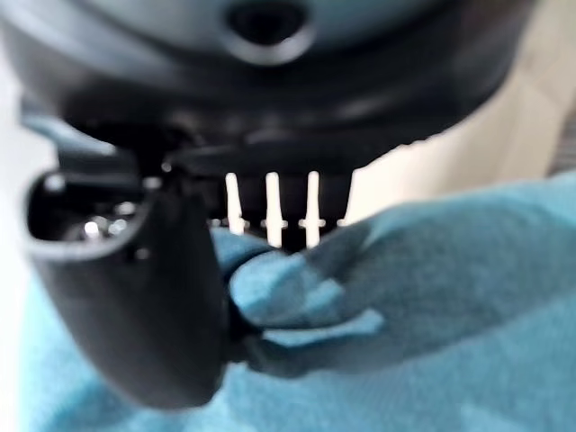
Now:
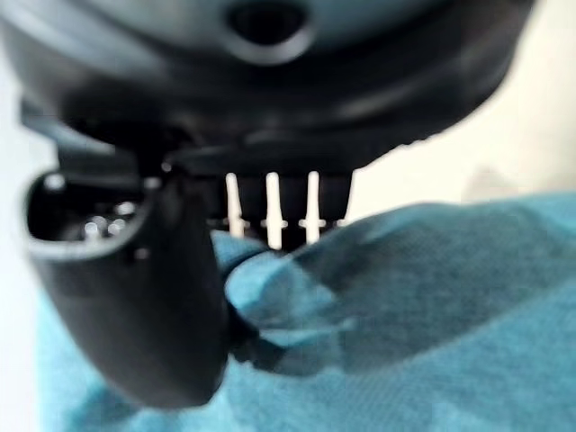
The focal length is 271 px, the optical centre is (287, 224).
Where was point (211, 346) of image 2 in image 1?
on the gripper
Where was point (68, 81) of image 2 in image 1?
on the gripper
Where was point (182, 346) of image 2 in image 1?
on the gripper
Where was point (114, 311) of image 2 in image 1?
on the gripper
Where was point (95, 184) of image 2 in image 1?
on the gripper
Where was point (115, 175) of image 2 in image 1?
on the gripper
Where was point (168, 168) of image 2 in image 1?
on the gripper
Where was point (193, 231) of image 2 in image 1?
on the gripper
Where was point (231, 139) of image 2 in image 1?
on the gripper
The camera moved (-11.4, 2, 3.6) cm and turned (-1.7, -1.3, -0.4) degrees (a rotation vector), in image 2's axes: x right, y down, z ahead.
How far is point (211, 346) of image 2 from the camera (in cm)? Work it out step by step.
In image 1: it moves with the camera, so can't triangulate
Depth ≈ 9.0 cm
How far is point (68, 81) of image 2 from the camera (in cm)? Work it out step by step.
In image 1: it moves with the camera, so can't triangulate
Depth ≈ 4.5 cm
